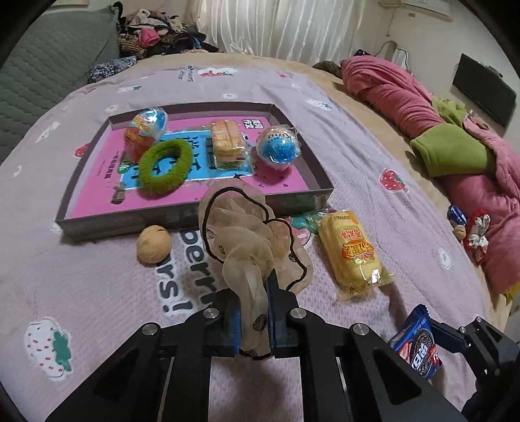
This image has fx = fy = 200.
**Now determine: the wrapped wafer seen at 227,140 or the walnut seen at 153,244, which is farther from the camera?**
The wrapped wafer

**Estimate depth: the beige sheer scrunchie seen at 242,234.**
Approximately 104mm

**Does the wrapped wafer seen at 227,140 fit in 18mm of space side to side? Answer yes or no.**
No

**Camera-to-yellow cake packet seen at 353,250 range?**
Approximately 159mm

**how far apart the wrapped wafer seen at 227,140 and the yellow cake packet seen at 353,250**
Approximately 188mm

